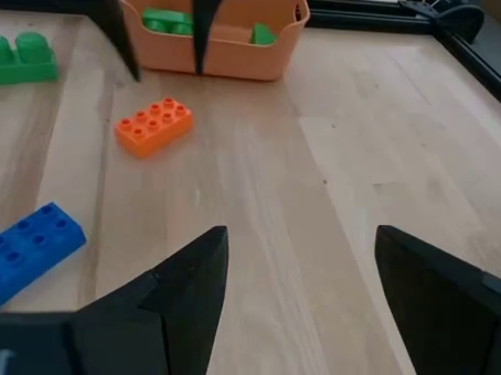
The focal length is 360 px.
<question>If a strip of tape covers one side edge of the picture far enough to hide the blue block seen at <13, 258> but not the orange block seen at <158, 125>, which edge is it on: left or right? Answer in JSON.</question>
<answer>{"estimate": "left"}</answer>
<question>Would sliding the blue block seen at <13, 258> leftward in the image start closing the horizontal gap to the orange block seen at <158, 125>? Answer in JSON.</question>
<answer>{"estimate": "no"}</answer>
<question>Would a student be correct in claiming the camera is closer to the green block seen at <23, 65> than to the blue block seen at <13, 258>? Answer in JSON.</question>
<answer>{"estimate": "no"}</answer>
